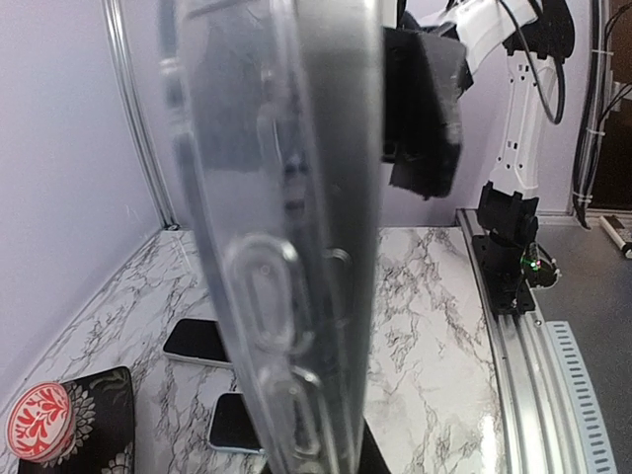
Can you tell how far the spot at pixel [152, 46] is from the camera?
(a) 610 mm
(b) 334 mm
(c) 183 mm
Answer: a
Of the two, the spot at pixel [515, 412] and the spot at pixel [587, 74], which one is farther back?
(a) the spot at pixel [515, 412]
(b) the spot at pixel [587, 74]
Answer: b
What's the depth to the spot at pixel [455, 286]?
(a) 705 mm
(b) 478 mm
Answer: b
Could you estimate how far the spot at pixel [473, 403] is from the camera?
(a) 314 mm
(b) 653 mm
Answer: a
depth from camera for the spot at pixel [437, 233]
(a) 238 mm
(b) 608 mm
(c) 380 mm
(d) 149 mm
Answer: b
